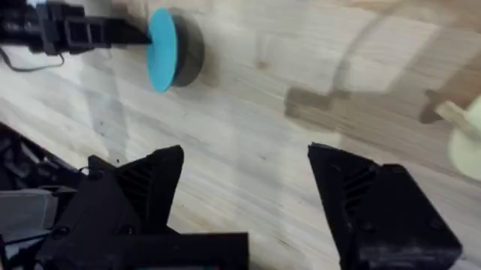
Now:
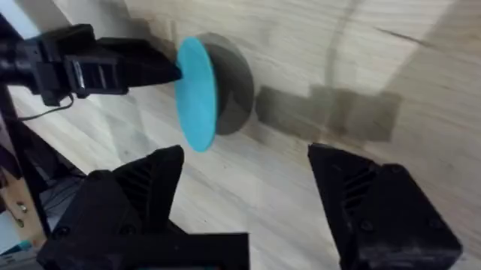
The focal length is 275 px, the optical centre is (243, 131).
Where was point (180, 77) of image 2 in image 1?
[151, 42]
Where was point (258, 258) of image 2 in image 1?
[214, 193]
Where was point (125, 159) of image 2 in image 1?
[100, 129]
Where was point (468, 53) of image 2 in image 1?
[321, 3]
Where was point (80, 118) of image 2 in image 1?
[58, 99]
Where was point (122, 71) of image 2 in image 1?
[107, 31]
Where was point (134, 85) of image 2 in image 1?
[117, 42]
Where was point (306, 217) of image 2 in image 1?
[246, 142]
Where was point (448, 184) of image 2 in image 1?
[325, 90]
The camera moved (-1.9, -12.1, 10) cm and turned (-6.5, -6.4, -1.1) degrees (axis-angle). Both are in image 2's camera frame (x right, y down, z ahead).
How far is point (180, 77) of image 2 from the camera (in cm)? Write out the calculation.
In image 1: (151, 42)
Lens distortion: small
Without the rotation = (151, 42) rotated by (6.5, 6.4, 1.1) degrees = (183, 8)
Shift in y = 8 - 77 = -69 px
Pixels from centre = 8 - 131 = -123 px
Depth = (focal length · move down - pixels from centre · move ahead) / shift = (275 · (-12.1) - (-123) · 10) / (-69) = (-3327.5 - (-1230)) / (-69) = -2097.5 / (-69) = 30.4 cm
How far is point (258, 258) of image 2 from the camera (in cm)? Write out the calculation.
In image 1: (214, 193)
Lens distortion: small
Without the rotation = (214, 193) rotated by (6.5, 6.4, 1.1) degrees = (244, 160)
Shift in y = 160 - 258 = -98 px
Pixels from centre = 160 - 131 = 29 px
Depth = (focal length · move down - pixels from centre · move ahead) / shift = (275 · (-12.1) - 29 · 10) / (-98) = (-3327.5 - 290) / (-98) = -3617.5 / (-98) = 36.9 cm
